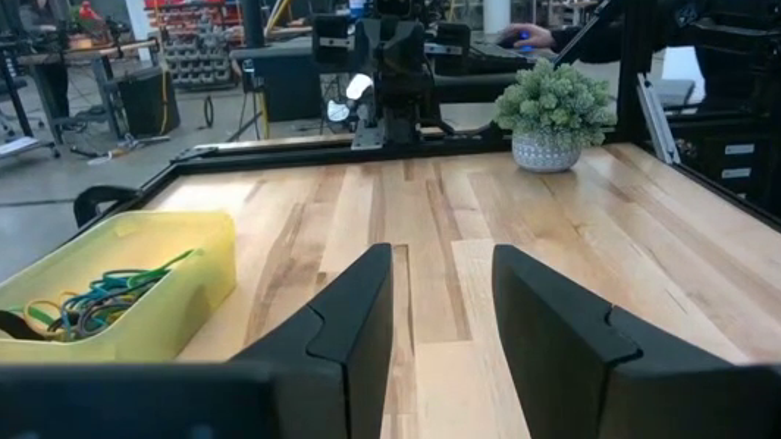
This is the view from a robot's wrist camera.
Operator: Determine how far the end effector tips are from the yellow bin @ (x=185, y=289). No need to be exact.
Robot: 0.25 m
